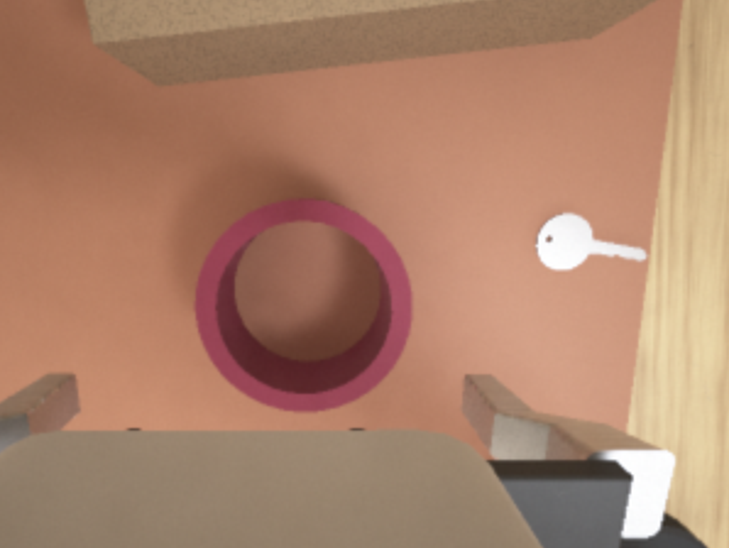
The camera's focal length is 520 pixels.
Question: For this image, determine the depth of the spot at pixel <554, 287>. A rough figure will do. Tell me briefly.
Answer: 0.28 m from the camera.

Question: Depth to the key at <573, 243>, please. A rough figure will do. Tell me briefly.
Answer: Depth: 0.27 m.

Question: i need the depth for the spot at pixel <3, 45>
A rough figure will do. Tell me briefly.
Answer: It's 0.24 m away.

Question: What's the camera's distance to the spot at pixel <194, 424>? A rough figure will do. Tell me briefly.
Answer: 0.27 m, roughly.

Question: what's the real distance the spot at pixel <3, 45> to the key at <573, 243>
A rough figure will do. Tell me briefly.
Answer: About 0.29 m.

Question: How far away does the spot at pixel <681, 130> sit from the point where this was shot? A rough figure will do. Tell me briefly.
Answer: Somewhere near 0.27 m.

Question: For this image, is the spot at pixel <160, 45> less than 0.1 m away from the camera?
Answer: nope

